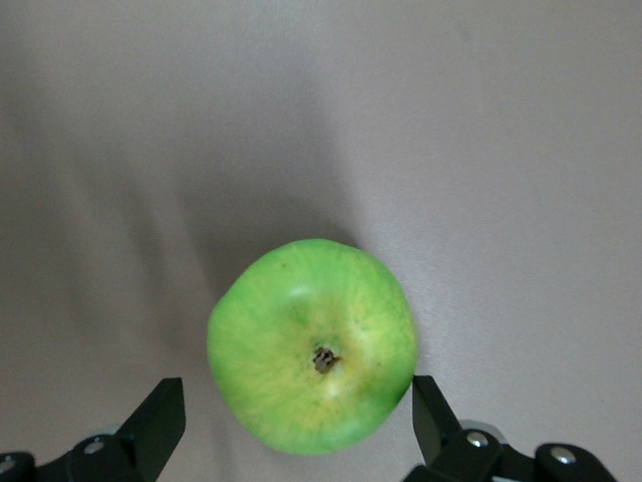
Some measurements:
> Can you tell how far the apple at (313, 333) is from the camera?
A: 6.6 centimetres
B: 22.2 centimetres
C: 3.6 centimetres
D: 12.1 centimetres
D: 12.1 centimetres
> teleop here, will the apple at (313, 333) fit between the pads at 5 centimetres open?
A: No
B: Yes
A: No
